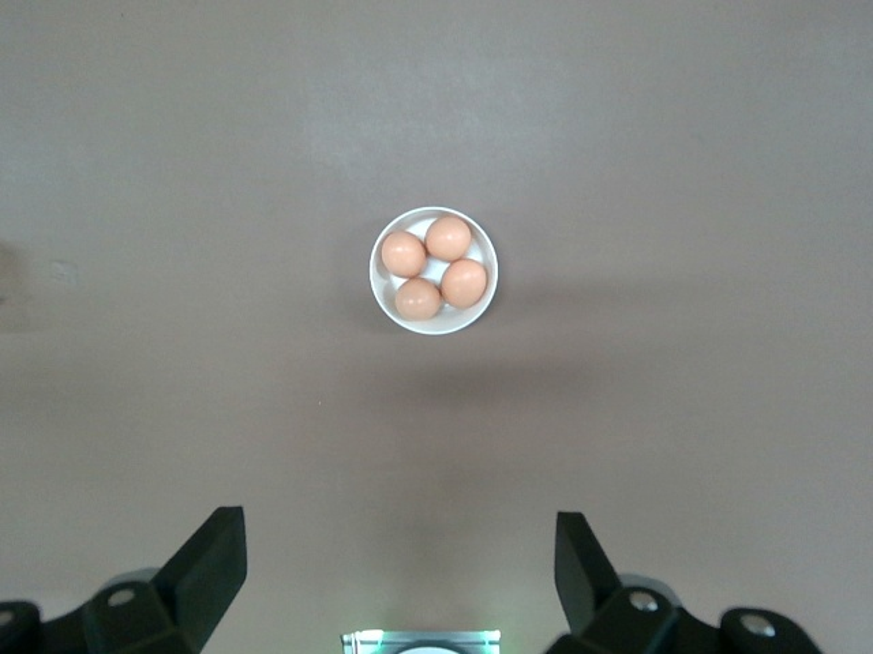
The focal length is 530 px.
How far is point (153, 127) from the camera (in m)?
0.514
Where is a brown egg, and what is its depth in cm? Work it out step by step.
Pixel: (465, 278)
Edges: (456, 307), (471, 260)
Span in pixels = sqrt((471 - 456)**2 + (307 - 260)**2) = 49 px
True span ~ 4.6 cm
Distance from the camera = focal length * true span / span in pixels = 530 * 4.6 / 49 = 49.8 cm
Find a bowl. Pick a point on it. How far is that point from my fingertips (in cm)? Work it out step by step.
Where the fingertips would meet: pixel (405, 521), depth ~ 16.4 cm
Bowl: pixel (453, 319), depth ~ 51.0 cm
Forward = object depth - fingertip depth = 51.0 - 16.4 = 34.6 cm
Right of the fingertips ~ 2.4 cm
Down from the fingertips ~ -6.9 cm
Total distance = sqrt(forward**2 + right**2 + down**2) = sqrt(34.6**2 + 2.4**2 + (-6.9)**2) = 35.4 cm
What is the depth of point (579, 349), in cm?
54.5
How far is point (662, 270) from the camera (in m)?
0.522
